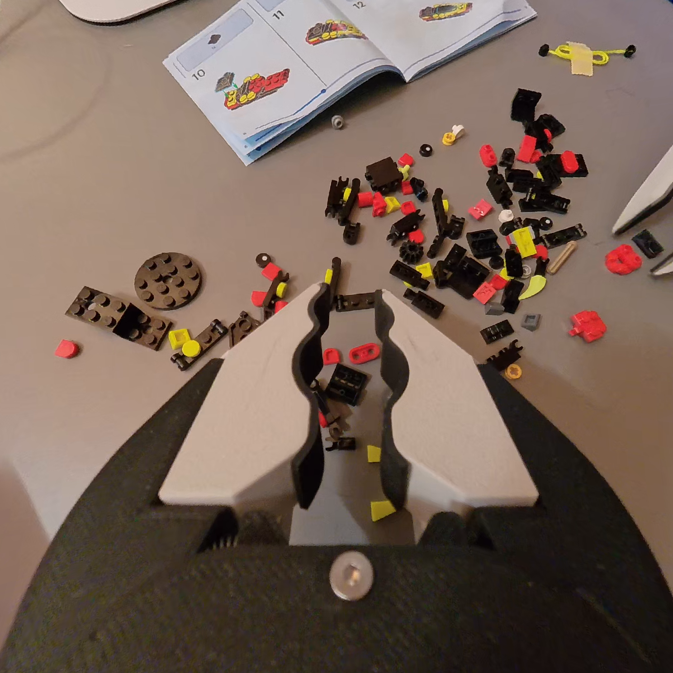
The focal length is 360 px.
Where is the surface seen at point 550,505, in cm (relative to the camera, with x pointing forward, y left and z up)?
(6.2, -3.7, -2.9)

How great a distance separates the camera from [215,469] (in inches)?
2.78

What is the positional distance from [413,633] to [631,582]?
0.034 meters

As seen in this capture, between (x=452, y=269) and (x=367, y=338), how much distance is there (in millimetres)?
63

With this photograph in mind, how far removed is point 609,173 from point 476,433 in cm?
24.7

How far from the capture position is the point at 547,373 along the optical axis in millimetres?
184

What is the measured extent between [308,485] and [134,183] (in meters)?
0.213

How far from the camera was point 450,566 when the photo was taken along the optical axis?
0.167 feet

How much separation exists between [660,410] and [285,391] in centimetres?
20.2

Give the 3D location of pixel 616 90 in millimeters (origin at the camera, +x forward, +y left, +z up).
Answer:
(247, -205, 179)

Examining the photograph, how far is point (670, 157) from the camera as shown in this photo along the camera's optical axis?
0.176 metres

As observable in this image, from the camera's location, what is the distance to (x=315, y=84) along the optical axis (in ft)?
0.713

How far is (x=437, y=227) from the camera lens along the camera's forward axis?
20.9 cm

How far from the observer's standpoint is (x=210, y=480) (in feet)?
0.226

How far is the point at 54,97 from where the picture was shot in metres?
0.232

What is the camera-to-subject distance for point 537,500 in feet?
0.205

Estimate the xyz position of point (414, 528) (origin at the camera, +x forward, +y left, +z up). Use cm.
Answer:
(15.7, -3.5, -8.2)

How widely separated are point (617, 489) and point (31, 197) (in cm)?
33.8
